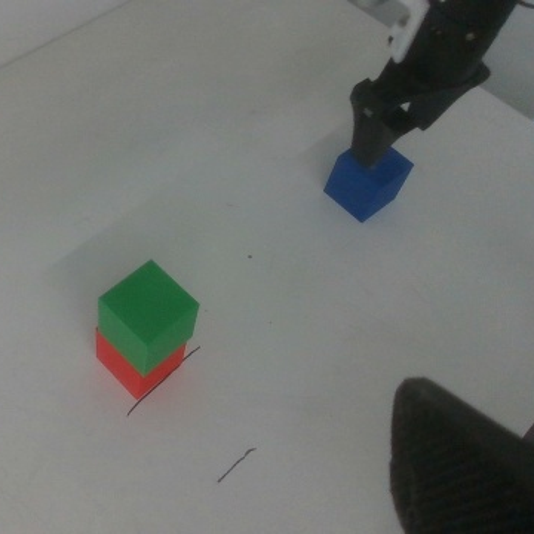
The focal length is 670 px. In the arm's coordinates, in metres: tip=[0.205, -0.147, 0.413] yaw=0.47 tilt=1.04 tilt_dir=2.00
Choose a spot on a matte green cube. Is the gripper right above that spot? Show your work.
Matte green cube: pixel (147, 306)
Going straight down, the gripper lands: below the picture
Offset right in the picture ≈ -0.007 m
Offset up in the picture ≈ 0.208 m
Picture right, in the arm's axes = (cos(yaw), sin(yaw)) = (cos(0.47), sin(0.47)) = (0.892, 0.453)
Picture up, in the arm's axes = (-sin(yaw), cos(yaw)) = (-0.453, 0.892)
Move = offset right × picture right + offset up × picture up = -0.007 × (0.892, 0.453) + 0.208 × (-0.453, 0.892) = (-0.100, 0.182) m
Target = tip + move = (0.205, -0.147) + (-0.100, 0.182) = (0.105, 0.035) m
Distance to move = √((-0.100)² + 0.182²) = 0.208 m
Lined up (within 0.02 m)? 0.208 ≥ 0.02, so no
